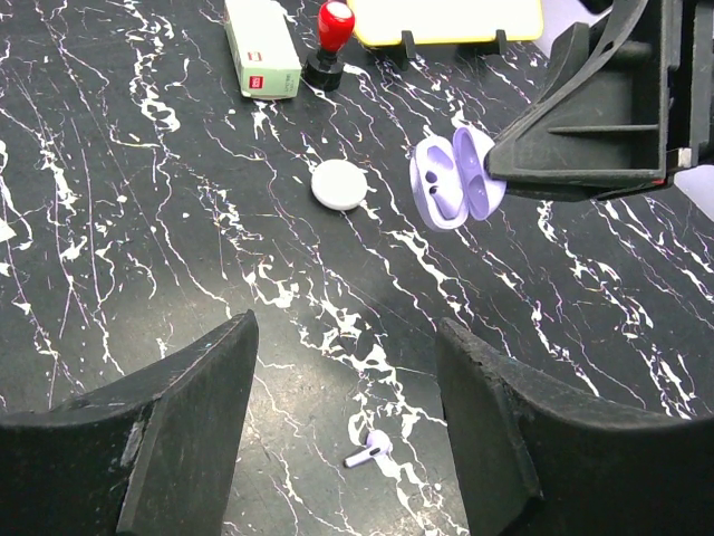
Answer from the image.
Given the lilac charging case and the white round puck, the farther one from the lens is the white round puck.
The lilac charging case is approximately 4 cm in width.
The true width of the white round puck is 5 cm.
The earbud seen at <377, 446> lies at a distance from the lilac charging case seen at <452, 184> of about 18 cm.
